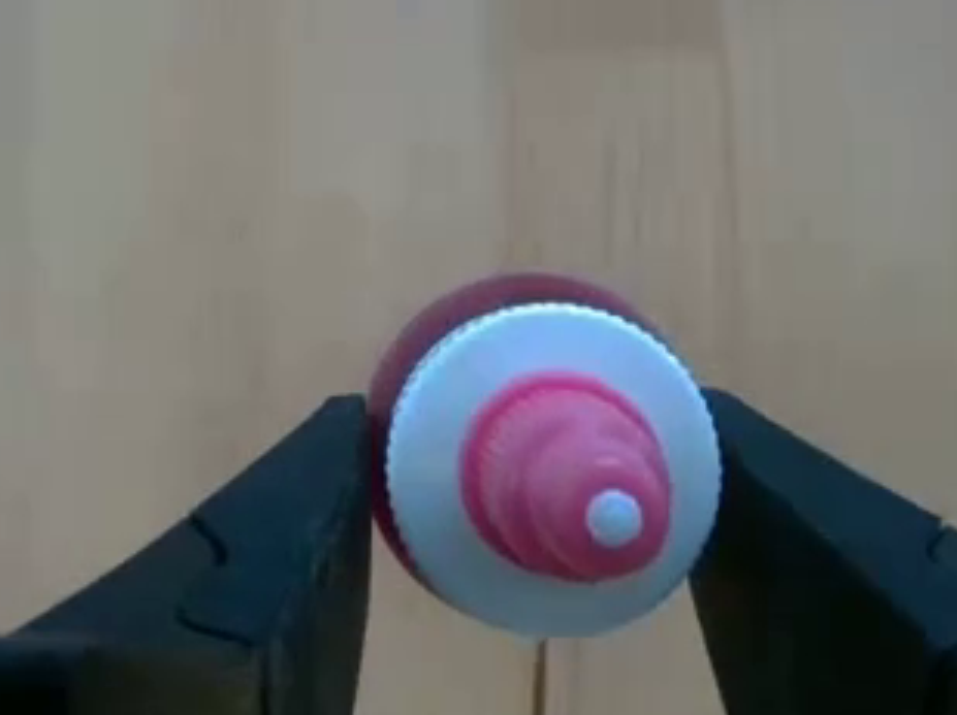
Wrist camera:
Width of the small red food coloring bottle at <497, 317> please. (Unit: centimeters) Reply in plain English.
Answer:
A gripper closing on the small red food coloring bottle at <497, 317> needs an opening of about 2.8 cm.
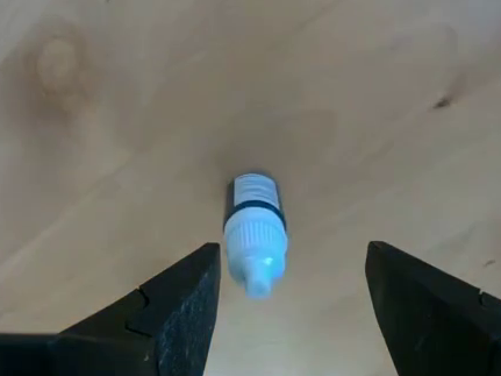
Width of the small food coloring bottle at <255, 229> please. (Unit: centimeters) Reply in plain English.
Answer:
A gripper closing on the small food coloring bottle at <255, 229> needs an opening of about 1.7 cm.
